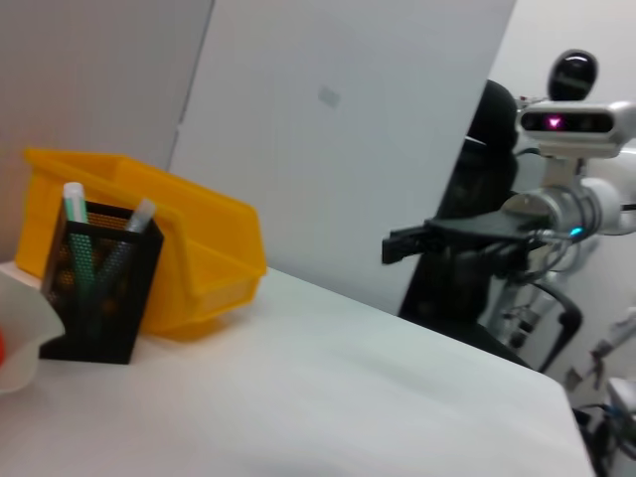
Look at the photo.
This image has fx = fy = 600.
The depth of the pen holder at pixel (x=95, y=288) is 45.3 cm.
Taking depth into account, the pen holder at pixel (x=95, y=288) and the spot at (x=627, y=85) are 255.8 cm apart.
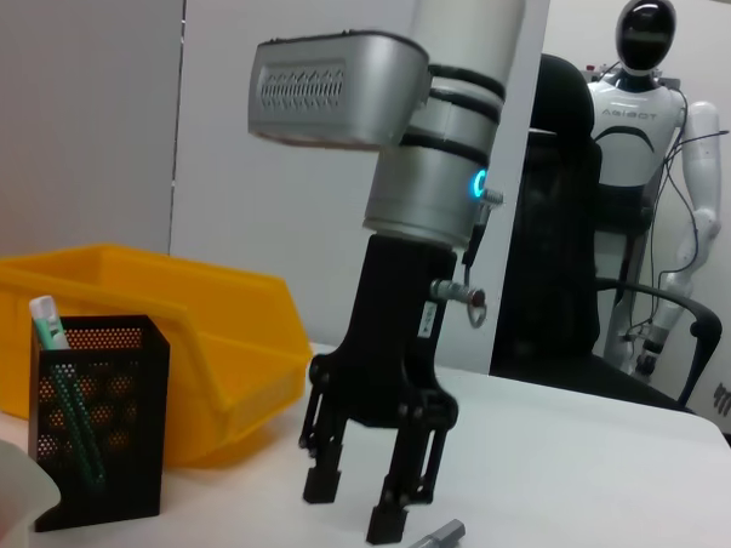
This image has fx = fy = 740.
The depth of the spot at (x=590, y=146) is 197.7 cm.
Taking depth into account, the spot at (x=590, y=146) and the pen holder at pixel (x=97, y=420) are 177.5 cm apart.
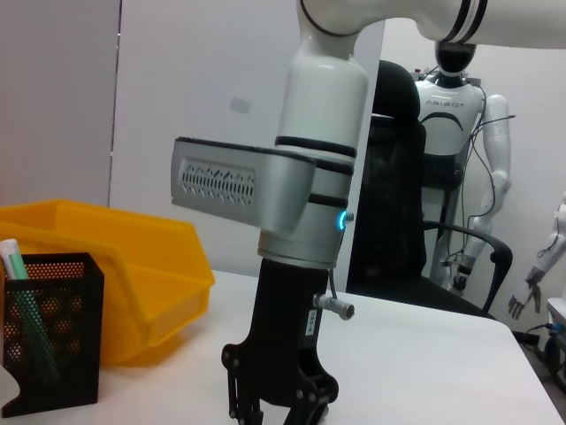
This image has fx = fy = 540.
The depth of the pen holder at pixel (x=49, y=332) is 41.5 cm.
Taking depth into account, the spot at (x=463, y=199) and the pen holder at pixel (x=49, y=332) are 230.6 cm apart.
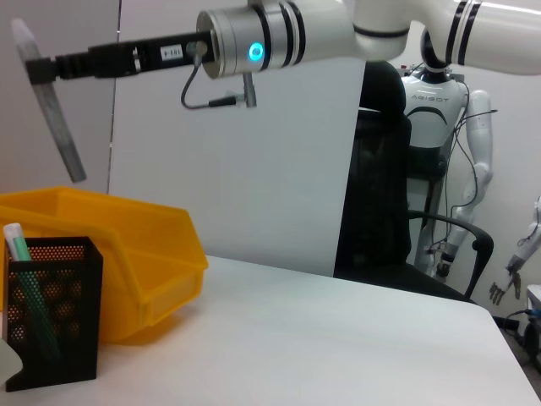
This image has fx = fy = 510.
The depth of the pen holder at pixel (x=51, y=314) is 42.0 cm.
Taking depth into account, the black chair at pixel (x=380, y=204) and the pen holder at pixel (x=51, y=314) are 168.8 cm apart.
